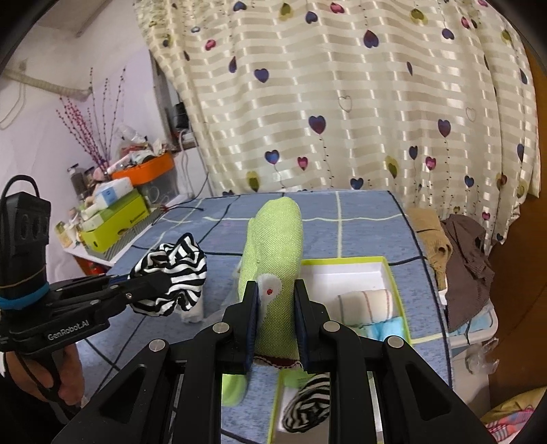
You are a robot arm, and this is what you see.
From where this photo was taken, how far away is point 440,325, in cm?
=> 20.4 centimeters
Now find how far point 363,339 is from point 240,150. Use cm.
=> 69.4 centimeters
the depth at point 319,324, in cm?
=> 8.2 centimeters
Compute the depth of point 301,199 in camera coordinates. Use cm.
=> 61.1 centimeters
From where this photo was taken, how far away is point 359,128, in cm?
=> 55.1 centimeters
